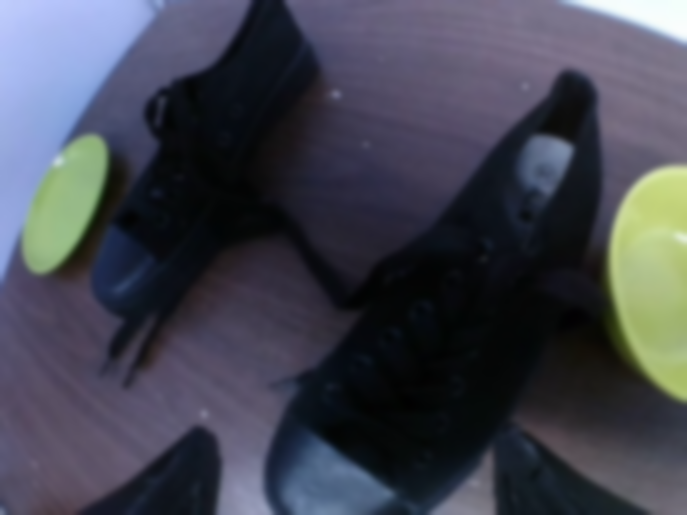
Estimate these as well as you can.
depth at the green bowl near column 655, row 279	150 mm.
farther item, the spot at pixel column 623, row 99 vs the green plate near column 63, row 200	The green plate near column 63, row 200.
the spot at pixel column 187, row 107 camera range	197 mm.
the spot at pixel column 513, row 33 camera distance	236 mm.
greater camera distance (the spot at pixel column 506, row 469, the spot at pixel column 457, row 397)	The spot at pixel column 457, row 397.
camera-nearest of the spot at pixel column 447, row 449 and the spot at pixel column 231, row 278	The spot at pixel column 447, row 449.
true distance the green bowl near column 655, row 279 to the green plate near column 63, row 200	492 mm.
